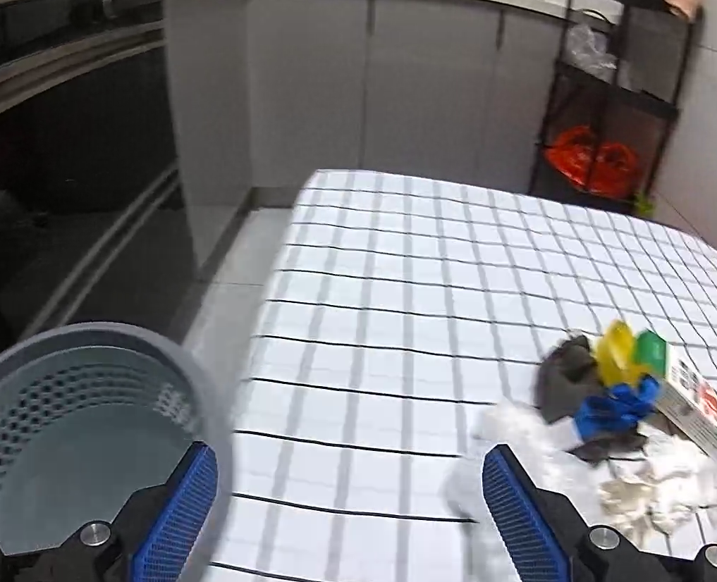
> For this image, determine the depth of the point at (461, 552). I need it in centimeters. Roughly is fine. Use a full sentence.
The camera sees the point at (461, 552) at a depth of 21 cm.
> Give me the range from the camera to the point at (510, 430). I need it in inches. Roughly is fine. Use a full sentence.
The camera sees the point at (510, 430) at a depth of 10 in.
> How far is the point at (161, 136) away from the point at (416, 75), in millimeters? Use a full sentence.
The segment joining the point at (161, 136) and the point at (416, 75) has a length of 744 mm.
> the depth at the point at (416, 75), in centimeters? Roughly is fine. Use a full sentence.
In this image, the depth of the point at (416, 75) is roughly 113 cm.
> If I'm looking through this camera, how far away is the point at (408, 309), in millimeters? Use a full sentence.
Measured from the camera, the point at (408, 309) is 387 mm away.
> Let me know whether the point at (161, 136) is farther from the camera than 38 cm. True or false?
true
